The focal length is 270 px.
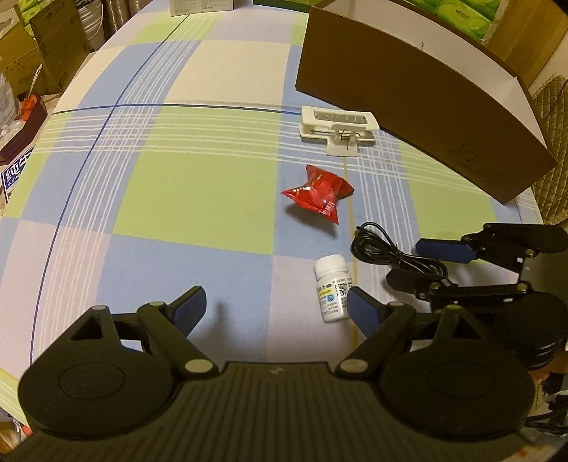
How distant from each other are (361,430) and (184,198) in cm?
22.6

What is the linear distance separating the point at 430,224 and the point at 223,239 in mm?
209

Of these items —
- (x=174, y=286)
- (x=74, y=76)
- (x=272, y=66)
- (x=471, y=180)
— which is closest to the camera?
(x=174, y=286)

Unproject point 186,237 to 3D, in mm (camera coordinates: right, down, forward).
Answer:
(-76, 9, 215)

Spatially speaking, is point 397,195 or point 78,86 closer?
point 397,195

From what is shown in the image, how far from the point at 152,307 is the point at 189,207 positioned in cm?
14.5

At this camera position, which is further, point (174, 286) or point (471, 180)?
point (471, 180)

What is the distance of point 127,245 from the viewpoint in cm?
20.5

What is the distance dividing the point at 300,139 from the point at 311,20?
0.14 m

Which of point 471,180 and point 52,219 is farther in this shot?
point 471,180

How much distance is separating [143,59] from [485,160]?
0.51 m

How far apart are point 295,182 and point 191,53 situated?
277 mm

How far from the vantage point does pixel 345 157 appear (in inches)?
10.63

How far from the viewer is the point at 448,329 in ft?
0.23

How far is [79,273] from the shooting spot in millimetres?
187

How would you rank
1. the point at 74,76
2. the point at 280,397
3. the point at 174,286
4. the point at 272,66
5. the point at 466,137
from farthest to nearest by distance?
the point at 74,76 > the point at 272,66 > the point at 466,137 > the point at 174,286 > the point at 280,397

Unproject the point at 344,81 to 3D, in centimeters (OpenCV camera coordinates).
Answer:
(7.6, -16.6, 26.4)

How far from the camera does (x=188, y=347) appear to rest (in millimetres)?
69

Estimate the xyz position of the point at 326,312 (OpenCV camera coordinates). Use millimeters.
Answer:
(36, 62, 185)

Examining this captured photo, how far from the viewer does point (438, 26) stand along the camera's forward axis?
29.2 cm

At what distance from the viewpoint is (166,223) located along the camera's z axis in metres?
0.22

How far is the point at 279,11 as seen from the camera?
0.42m

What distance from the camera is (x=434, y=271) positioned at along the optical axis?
0.645ft
